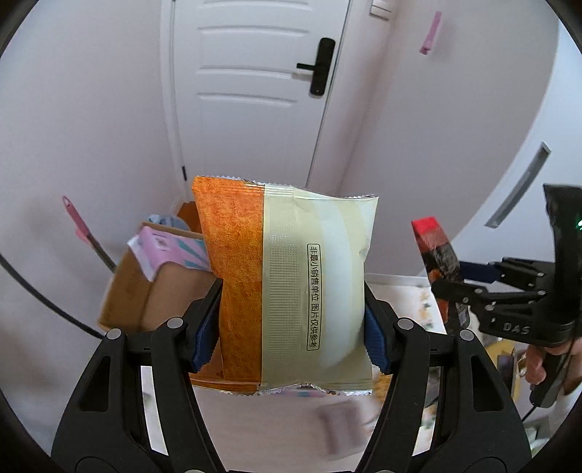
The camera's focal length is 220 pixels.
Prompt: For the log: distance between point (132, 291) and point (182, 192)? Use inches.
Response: I'd say 50.8 inches.

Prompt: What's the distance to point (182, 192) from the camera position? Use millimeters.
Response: Around 1390 millimeters.

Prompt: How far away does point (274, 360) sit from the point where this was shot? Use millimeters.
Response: It's 86 millimeters away.

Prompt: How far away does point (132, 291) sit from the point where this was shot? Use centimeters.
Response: Looks like 24.5 centimeters.

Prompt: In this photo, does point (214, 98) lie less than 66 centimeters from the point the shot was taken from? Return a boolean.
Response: false

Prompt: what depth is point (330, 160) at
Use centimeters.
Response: Point (330, 160) sits about 115.7 centimeters away.

